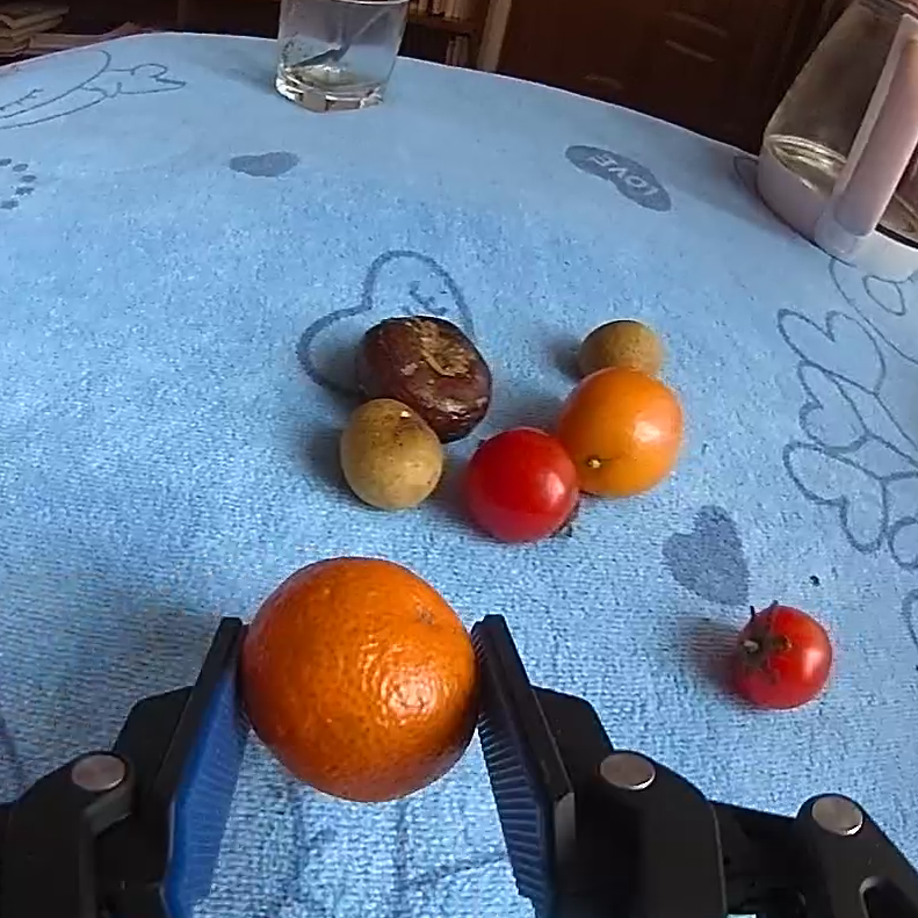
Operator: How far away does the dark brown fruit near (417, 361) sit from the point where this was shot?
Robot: 19.7cm.
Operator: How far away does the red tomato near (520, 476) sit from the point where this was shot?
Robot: 17.4cm.
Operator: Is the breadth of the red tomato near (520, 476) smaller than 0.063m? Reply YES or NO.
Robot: YES.
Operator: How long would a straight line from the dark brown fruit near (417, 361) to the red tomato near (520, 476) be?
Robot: 4.6cm.
